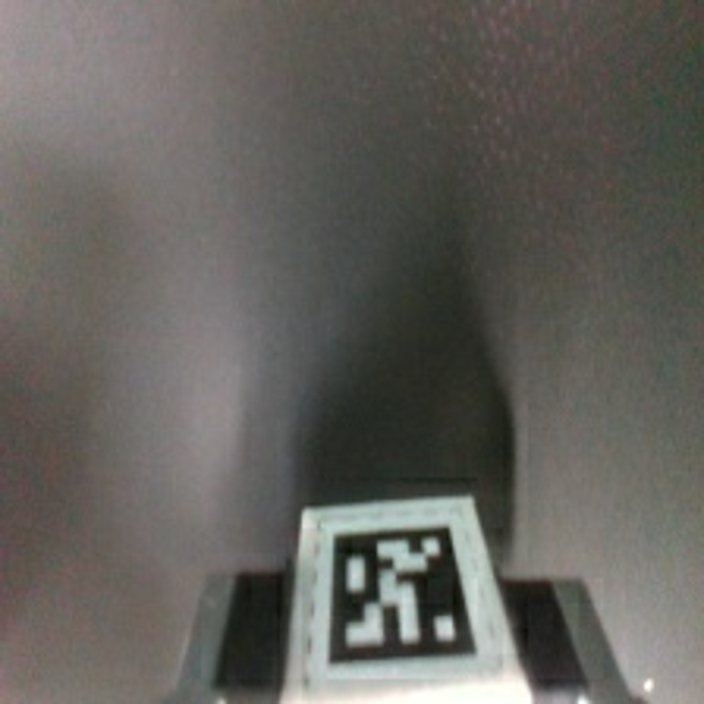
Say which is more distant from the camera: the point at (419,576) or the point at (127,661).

the point at (127,661)

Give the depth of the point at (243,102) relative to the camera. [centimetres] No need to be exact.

8 cm

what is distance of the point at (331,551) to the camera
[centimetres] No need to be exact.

8 cm

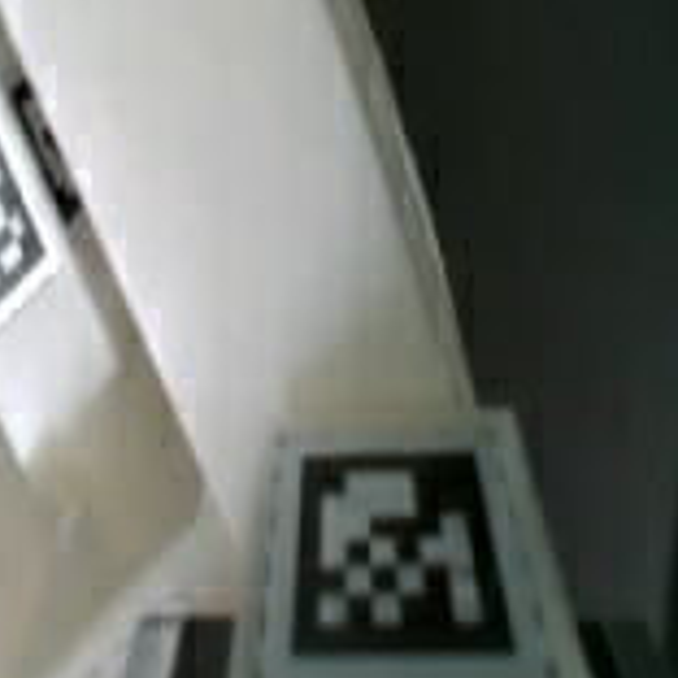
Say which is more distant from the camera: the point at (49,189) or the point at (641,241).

the point at (641,241)

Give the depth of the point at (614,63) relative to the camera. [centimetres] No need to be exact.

17 cm

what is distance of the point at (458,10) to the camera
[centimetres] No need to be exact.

17 cm

